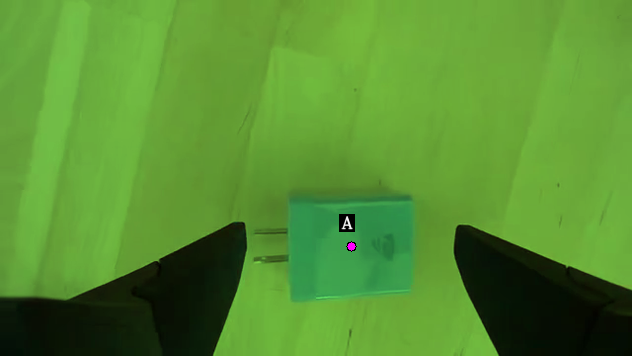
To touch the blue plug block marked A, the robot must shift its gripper 0.4 cm to the right, 1.8 cm down and 2.4 cm forward.
